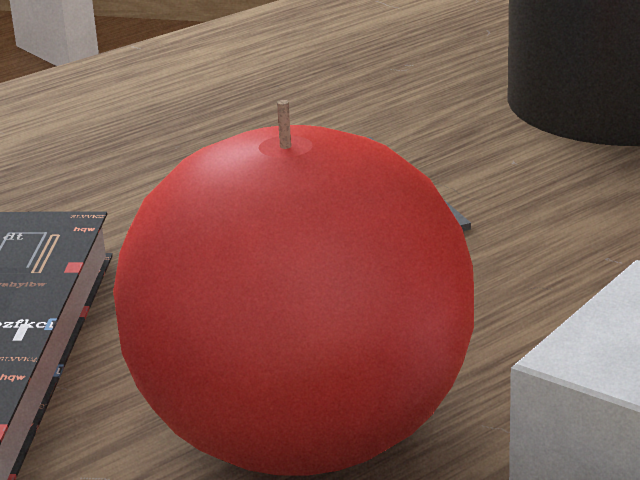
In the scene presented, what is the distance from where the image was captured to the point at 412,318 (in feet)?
1.001

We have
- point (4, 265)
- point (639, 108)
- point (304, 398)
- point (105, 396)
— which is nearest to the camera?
point (304, 398)

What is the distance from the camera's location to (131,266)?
317mm

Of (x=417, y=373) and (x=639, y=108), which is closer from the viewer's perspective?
(x=417, y=373)

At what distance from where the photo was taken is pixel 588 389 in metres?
0.278

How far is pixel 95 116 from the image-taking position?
21.05 inches

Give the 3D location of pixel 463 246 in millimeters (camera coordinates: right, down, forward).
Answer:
(31, 1, 325)

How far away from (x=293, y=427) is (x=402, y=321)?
31 millimetres

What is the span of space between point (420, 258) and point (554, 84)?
0.662 feet

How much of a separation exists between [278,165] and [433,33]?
29.6 centimetres

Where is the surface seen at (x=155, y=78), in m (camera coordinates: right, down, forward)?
(-0.062, -0.061, 0.565)

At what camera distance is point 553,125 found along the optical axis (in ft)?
1.640

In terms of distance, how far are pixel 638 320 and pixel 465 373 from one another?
8.2 centimetres

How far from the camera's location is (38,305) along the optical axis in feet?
1.261

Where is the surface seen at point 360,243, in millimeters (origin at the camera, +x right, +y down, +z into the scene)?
(8, 1, 301)

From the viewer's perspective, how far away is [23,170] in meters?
0.496

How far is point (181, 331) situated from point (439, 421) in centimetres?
8.0

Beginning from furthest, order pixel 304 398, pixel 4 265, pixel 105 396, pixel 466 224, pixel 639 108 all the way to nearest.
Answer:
pixel 639 108, pixel 466 224, pixel 4 265, pixel 105 396, pixel 304 398

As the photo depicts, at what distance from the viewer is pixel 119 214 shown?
18.23 inches

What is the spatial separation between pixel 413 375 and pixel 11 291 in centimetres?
13.1

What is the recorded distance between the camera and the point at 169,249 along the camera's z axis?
308mm

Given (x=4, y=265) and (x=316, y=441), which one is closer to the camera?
(x=316, y=441)
